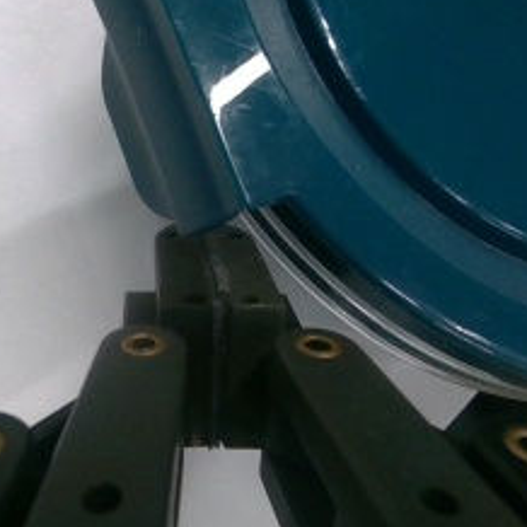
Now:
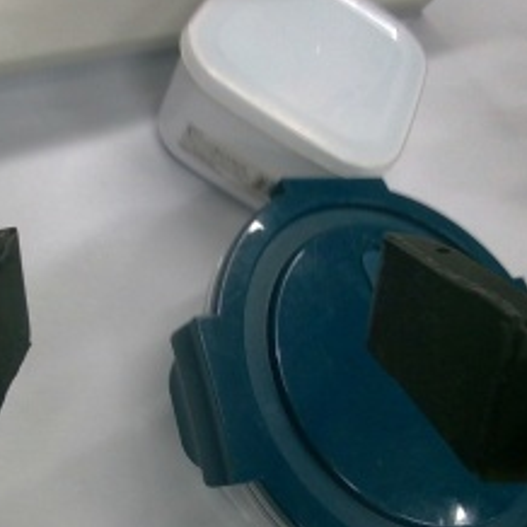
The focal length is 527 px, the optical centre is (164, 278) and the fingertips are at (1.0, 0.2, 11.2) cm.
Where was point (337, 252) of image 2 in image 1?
out of view
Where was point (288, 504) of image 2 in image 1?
[350, 238]
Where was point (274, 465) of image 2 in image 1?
[318, 171]
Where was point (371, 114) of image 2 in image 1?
out of view
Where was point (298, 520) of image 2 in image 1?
[368, 265]
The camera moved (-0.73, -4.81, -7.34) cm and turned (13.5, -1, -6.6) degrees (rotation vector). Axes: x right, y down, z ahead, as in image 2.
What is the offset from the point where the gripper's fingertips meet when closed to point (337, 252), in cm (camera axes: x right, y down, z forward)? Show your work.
Match in image 1: out of view, so can't triangulate
Estimated depth ≈ 19.0 cm
Right of the camera = (x - centre x) * depth / focal length = (337 - 164) * 19.0 / 527 = 6.2 cm
Down from the camera = (y - centre y) * depth / focal length = (252 - 278) * 19.0 / 527 = -0.9 cm
Offset = (right, down, depth) - fingertips = (6.2, -0.9, 19.0) - (1.0, 0.2, 11.2) = (5.2, -1.1, 7.8) cm
Between the fingers? no
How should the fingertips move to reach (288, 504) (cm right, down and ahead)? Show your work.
Match in image 1: (350, 238)
Lens distortion: small
With the camera's turn undone = (350, 238) rotated by (-13.5, 1, 6.6) degrees = (359, 386)
Parallax in y = 386 - 504 = -118 px
Pixels from centre = 386 - 278 = 108 px
Depth = (focal length * move down - pixels from centre * move ahead) / parallax = (527 * (-4.81) - 108 * (-7.34)) / (-118) = (-2534.87 - (-792.72)) / (-118) = -1742.15 / (-118) = 14.8 cm
Right of the camera = (x - centre x) * depth / focal length = (288 - 164) * 14.8 / 527 = 3.5 cm
Down from the camera = (y - centre y) * depth / focal length = (504 - 278) * 14.8 / 527 = 6.3 cm
Offset = (right, down, depth) - fingertips = (3.5, 6.3, 14.8) - (1.0, 0.2, 11.2) = (2.5, 6.1, 3.6) cm
Between the fingers? no
